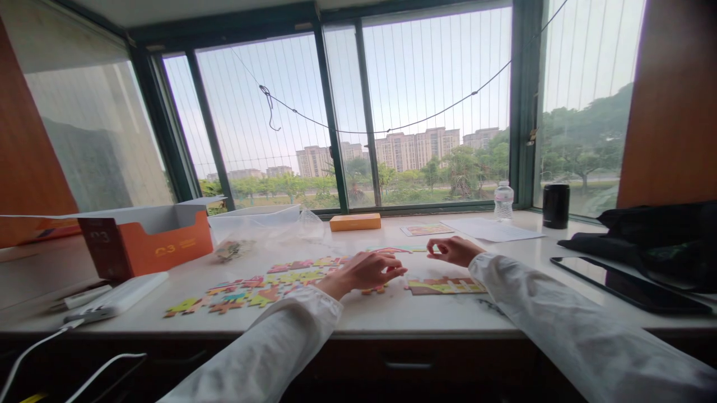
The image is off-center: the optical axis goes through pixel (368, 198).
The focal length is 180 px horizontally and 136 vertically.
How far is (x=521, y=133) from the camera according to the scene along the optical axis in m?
0.898

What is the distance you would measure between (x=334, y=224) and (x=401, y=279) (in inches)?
18.31

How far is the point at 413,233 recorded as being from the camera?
2.220 feet

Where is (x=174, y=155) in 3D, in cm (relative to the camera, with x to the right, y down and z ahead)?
(-108.0, -32.0, 99.0)

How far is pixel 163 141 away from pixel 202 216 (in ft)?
2.745

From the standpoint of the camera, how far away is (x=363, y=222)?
0.793 metres

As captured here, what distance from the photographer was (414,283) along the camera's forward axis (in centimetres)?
36.3

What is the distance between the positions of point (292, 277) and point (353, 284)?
18.9cm

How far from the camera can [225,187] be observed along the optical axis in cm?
109.8

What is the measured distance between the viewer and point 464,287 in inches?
13.37

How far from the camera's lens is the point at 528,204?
95.6 cm

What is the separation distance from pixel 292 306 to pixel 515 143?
1.244m

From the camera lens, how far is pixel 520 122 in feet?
2.911

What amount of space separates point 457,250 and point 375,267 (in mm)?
184

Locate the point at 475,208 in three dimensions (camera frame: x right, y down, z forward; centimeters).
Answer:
(60.4, 7.5, 99.8)

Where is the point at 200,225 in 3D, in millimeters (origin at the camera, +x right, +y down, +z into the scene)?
(-572, 124, 606)

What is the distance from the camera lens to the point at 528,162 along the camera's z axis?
0.920m

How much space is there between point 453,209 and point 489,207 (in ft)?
0.609
